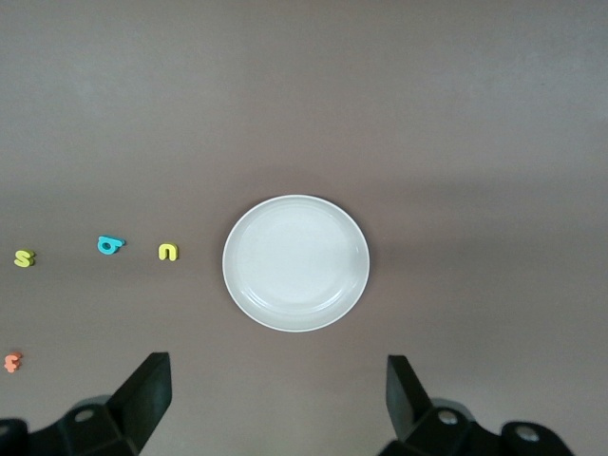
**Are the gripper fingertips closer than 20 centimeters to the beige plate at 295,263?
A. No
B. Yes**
A

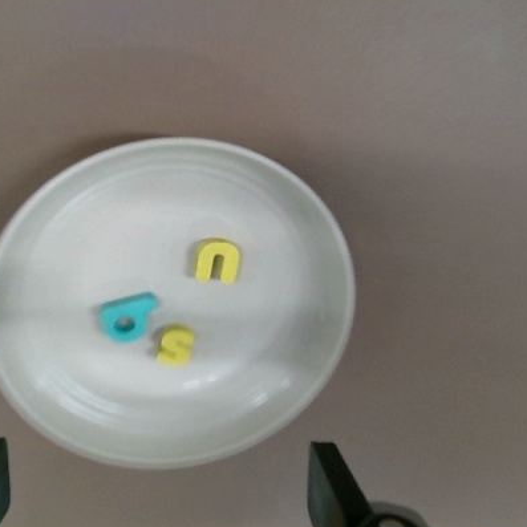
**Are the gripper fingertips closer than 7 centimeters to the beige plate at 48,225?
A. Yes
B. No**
B

